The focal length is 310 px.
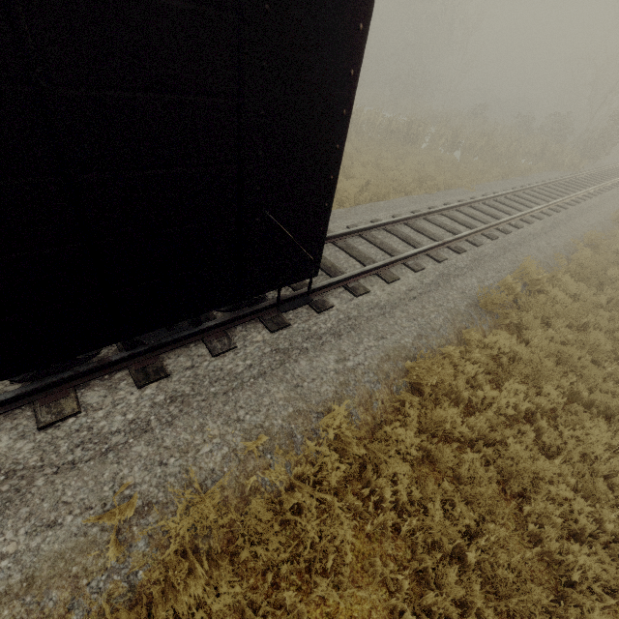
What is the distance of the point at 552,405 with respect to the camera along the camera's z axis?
5383mm

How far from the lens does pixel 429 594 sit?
3174 mm

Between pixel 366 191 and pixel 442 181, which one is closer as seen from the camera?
pixel 366 191

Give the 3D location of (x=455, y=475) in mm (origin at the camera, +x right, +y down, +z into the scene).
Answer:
(2105, 2399, 4477)

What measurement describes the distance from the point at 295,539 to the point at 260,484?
74cm

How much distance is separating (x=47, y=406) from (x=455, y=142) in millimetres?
25894

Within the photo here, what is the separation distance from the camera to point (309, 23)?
8.32 feet

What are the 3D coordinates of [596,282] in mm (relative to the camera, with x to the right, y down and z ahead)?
(8795, -816, 9492)

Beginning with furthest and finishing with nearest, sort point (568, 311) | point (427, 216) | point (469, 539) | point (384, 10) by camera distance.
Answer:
point (384, 10) > point (427, 216) > point (568, 311) > point (469, 539)

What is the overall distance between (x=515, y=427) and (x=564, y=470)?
0.76 meters

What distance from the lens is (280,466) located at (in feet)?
12.8

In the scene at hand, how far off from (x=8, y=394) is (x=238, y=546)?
10.2 ft

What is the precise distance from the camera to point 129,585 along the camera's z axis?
2971 mm

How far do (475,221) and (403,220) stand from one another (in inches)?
124

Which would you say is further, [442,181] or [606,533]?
[442,181]

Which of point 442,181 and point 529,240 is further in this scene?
point 442,181

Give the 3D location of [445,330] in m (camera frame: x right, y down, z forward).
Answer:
(2.80, 0.43, 6.37)

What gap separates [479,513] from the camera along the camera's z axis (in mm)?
3932

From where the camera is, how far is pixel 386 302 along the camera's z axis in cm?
650

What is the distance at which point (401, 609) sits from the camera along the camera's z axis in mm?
3283

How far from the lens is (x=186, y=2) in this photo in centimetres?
200

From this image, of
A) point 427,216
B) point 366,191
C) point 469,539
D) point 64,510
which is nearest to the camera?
point 64,510
